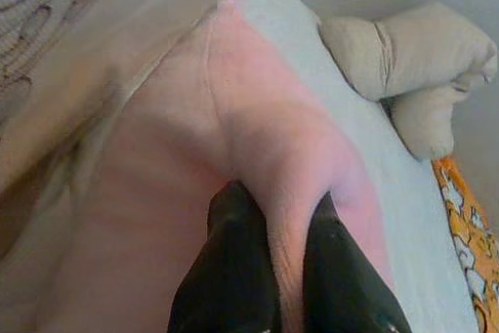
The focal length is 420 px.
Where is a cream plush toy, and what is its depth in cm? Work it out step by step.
Pixel: (425, 56)
Edge pixels: (372, 100), (464, 18)
Span in the image = sqrt((464 - 372)**2 + (100 - 18)**2) = 123 px
Actual span ~ 28.5 cm
Distance from the camera = focal length * actual span / span in the image = 420 * 28.5 / 123 = 97.3 cm
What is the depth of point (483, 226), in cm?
123.4
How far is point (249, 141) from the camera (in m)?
0.091
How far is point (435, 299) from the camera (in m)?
0.720
